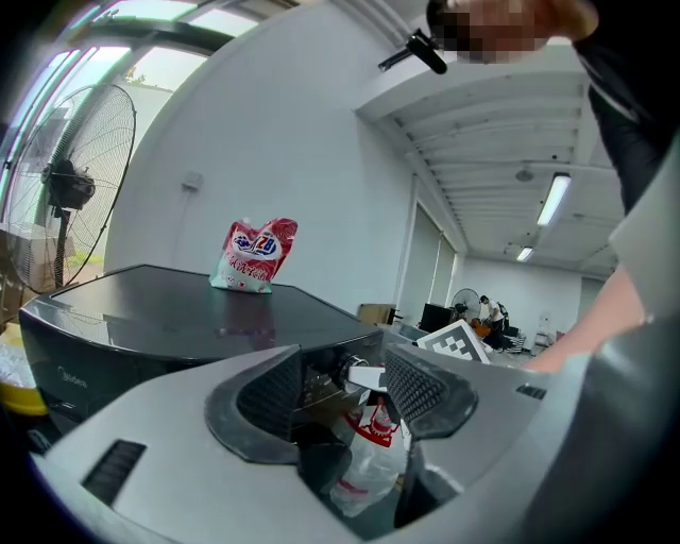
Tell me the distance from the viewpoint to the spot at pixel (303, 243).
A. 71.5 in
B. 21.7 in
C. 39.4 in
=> C
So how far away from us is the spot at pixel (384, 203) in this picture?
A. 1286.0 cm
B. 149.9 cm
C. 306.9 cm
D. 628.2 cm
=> B
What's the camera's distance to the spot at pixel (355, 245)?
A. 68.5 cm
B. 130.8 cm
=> B
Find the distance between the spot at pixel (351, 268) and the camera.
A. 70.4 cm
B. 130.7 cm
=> B
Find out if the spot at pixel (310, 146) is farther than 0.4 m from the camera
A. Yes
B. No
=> A
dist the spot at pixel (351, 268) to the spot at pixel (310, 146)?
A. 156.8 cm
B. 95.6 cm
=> B
